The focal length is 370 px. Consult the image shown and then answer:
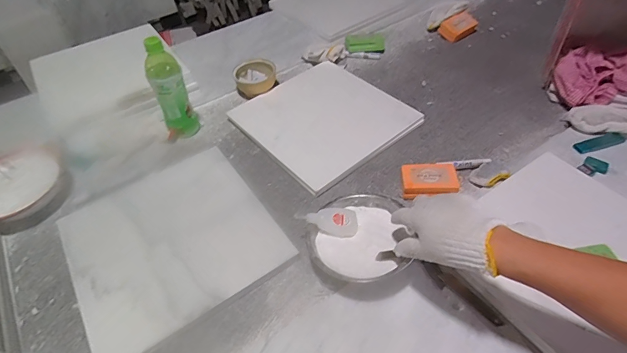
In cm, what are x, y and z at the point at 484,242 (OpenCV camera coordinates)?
(17.7, 6.8, 37.8)

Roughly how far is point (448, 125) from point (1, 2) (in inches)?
91.81

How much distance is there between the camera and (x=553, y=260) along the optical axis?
1.189 feet

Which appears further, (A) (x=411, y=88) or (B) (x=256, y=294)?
(A) (x=411, y=88)

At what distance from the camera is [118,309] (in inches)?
20.35

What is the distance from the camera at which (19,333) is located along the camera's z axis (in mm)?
509

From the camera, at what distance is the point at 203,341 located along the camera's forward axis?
490mm

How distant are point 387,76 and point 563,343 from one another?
644 mm

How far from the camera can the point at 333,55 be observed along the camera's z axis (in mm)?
897

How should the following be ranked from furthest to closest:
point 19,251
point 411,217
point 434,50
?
point 434,50 → point 19,251 → point 411,217

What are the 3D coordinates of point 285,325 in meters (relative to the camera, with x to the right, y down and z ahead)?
(-0.039, 0.206, 0.507)

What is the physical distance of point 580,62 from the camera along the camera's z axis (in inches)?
30.11

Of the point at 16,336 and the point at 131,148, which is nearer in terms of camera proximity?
the point at 16,336

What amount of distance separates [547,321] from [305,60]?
0.737m

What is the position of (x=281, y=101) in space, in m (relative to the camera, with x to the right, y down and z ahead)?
(-0.071, -0.166, 0.810)

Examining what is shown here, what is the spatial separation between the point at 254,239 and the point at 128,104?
0.433 m

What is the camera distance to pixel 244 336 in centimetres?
49.9

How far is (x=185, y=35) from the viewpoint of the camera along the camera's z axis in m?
1.380

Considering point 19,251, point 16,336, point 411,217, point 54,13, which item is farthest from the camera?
point 54,13

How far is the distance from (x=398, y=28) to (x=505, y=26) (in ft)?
0.943

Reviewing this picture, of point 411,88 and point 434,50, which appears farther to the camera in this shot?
point 434,50

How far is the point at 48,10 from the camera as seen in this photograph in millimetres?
2022

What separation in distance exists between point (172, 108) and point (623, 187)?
0.817m
